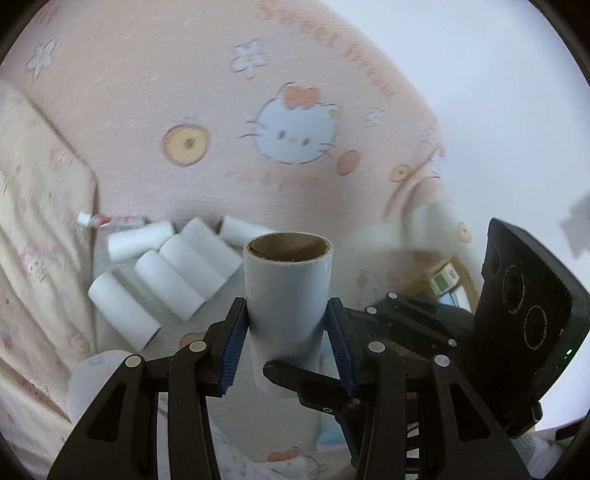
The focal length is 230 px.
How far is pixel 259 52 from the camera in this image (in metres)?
0.231

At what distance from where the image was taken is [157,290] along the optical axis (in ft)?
0.822

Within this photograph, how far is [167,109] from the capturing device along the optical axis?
24.0cm

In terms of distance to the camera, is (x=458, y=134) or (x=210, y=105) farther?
(x=458, y=134)

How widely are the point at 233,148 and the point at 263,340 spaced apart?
318mm

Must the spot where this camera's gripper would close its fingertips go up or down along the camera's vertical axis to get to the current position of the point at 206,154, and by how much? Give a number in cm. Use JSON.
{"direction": "up", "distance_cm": 17.7}

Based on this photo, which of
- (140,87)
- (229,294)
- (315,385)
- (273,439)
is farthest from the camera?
(229,294)

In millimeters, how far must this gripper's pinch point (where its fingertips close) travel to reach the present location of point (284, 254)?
30

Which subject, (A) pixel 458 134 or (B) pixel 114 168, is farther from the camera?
(A) pixel 458 134

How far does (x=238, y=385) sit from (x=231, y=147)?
1.178 feet

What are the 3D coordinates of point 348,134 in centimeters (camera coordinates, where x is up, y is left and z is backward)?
(24.2, -12.6, -44.2)

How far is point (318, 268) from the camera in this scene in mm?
102

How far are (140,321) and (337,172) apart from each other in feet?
1.590

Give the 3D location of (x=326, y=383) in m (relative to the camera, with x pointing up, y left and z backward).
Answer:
(-0.068, -0.018, -0.098)

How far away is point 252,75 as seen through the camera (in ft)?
0.850

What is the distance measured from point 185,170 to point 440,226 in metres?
0.622

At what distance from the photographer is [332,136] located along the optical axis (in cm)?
43.1

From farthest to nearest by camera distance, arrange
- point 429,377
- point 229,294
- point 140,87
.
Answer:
point 229,294 > point 140,87 > point 429,377

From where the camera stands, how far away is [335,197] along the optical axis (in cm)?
53.7

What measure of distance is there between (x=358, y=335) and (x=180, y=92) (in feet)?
1.101

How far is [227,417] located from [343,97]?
0.560 meters

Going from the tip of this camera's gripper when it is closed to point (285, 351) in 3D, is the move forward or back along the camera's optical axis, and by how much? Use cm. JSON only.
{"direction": "back", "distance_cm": 2.1}

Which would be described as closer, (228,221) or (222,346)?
(222,346)

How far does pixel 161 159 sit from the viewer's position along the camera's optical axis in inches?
11.05

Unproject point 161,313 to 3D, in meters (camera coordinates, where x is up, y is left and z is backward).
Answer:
(-0.092, 0.176, -0.266)

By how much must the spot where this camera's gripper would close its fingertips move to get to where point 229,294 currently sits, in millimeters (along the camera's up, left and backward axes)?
(-40, 96, -212)

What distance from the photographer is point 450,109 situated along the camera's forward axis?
52.4 cm
